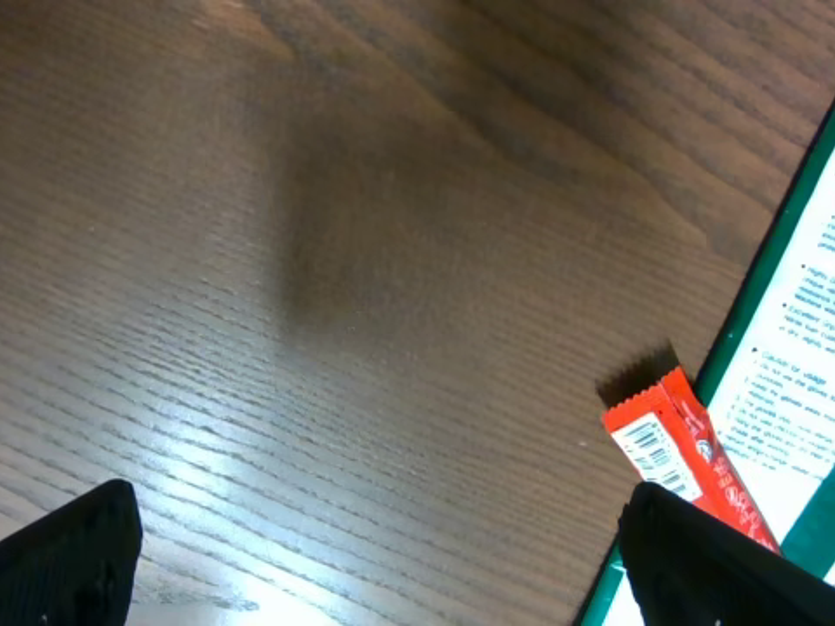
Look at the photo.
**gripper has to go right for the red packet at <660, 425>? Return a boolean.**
True

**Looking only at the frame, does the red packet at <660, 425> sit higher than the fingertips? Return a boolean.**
True.

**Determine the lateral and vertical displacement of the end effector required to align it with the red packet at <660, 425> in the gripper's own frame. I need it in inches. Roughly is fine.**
Right: 4 inches; down: 2 inches.

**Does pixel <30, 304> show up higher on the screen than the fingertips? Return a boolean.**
True.

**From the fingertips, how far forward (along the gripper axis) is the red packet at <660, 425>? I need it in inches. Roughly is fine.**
Approx. 3 inches.

